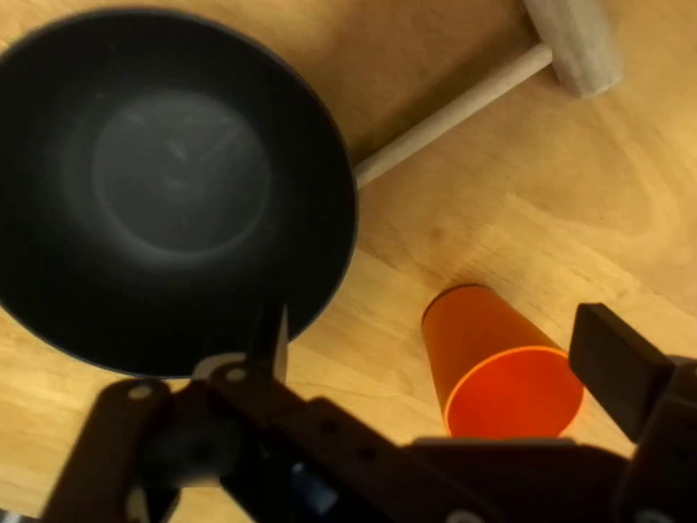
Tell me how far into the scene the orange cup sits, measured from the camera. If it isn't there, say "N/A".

29 centimeters

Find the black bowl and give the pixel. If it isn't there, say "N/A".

column 11, row 189

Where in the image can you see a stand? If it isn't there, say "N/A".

N/A

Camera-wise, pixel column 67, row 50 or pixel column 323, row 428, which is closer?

Pixel column 323, row 428

